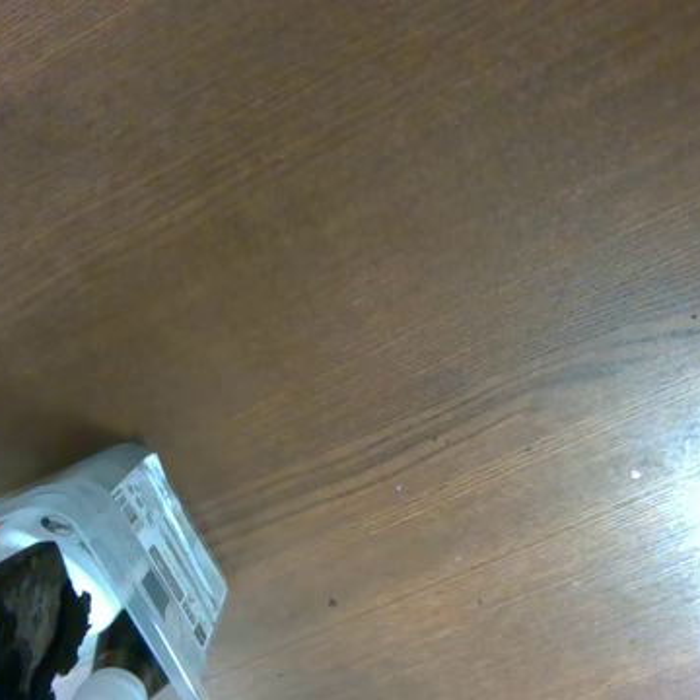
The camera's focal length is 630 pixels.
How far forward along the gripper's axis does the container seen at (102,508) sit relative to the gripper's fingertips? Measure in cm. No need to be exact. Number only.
15
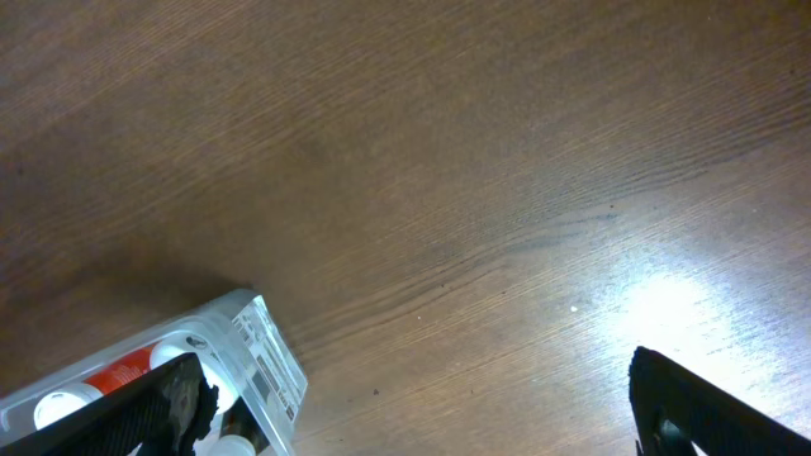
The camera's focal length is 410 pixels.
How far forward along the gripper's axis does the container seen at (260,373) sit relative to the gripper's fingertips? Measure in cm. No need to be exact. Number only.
15
